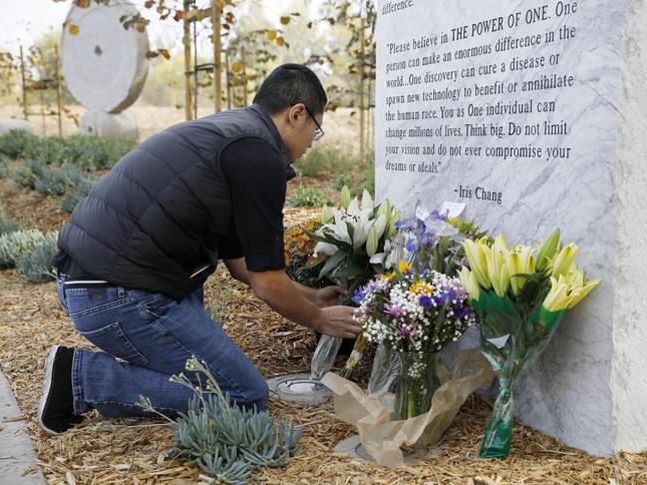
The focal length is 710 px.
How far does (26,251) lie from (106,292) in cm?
392

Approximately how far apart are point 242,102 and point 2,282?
28.5 ft

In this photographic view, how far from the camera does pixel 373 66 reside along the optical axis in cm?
973

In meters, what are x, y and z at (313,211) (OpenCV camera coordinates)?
(-0.10, -0.29, 6.77)

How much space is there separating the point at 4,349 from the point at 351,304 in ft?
7.33

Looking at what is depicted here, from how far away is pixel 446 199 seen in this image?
11.4 feet

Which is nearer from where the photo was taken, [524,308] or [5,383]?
[524,308]

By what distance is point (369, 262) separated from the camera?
3346 millimetres

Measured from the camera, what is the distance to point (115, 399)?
3011 millimetres

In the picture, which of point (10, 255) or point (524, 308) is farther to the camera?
point (10, 255)

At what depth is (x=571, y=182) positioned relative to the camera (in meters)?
2.69

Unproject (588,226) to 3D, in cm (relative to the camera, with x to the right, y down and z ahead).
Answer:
(98, -6, 261)

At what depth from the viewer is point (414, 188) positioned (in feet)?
12.2

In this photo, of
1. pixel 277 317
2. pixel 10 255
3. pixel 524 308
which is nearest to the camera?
pixel 524 308

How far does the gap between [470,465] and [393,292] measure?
2.23 feet

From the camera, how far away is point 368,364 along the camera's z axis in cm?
365

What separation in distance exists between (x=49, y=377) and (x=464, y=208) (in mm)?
2000

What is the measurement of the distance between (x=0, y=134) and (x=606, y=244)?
1496 centimetres

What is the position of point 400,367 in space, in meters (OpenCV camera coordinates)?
(0.32, 0.52, 2.95)

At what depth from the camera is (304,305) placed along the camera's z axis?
2941 millimetres

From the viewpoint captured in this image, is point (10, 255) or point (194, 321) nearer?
point (194, 321)

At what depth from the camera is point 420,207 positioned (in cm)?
322

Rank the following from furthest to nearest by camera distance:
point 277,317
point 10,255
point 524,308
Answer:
point 10,255 → point 277,317 → point 524,308
